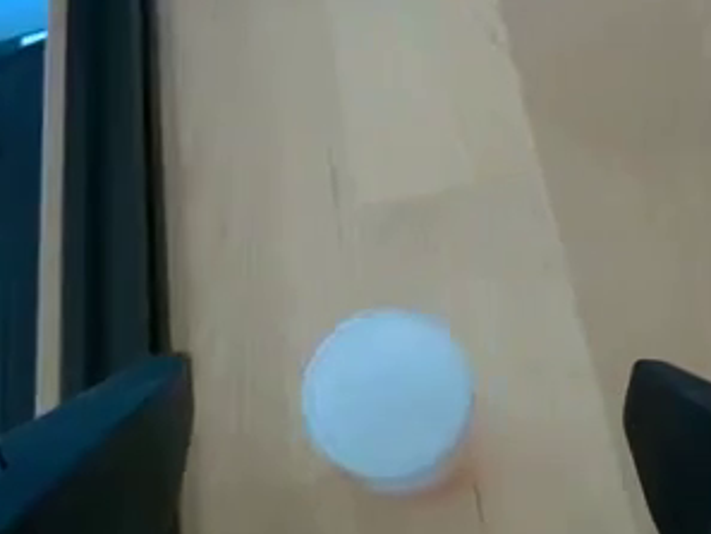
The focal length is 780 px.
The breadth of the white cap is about 2.6 cm.
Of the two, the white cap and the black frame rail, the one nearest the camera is the white cap.
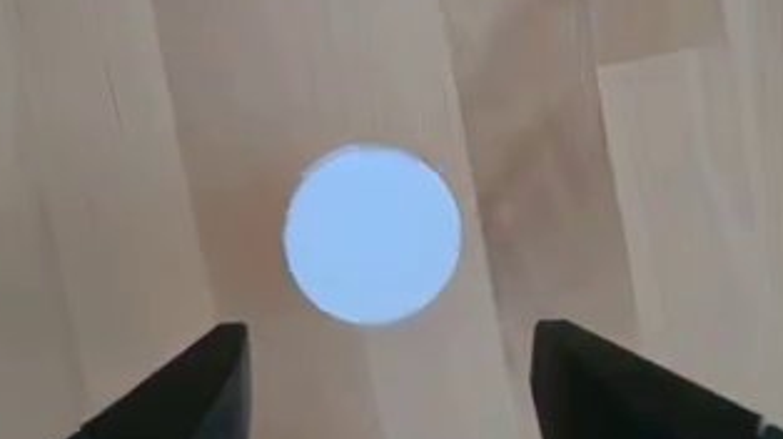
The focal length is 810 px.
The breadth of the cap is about 4.5 cm.
